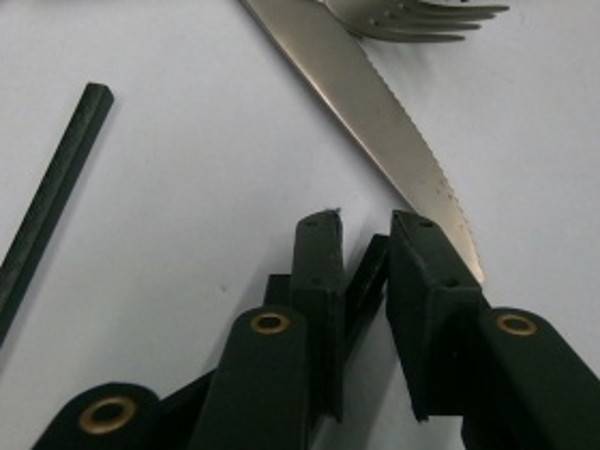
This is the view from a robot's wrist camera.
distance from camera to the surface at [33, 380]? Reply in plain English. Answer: The surface at [33, 380] sits 10.7 centimeters from the camera.
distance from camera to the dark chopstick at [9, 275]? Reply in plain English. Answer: The dark chopstick at [9, 275] sits 11.4 centimeters from the camera.
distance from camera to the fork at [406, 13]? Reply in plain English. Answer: The fork at [406, 13] sits 14.3 centimeters from the camera.
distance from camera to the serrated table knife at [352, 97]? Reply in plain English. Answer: The serrated table knife at [352, 97] sits 13.0 centimeters from the camera.
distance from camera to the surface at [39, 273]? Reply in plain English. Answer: The surface at [39, 273] sits 11.7 centimeters from the camera.
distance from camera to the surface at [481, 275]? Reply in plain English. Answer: The surface at [481, 275] sits 11.1 centimeters from the camera.
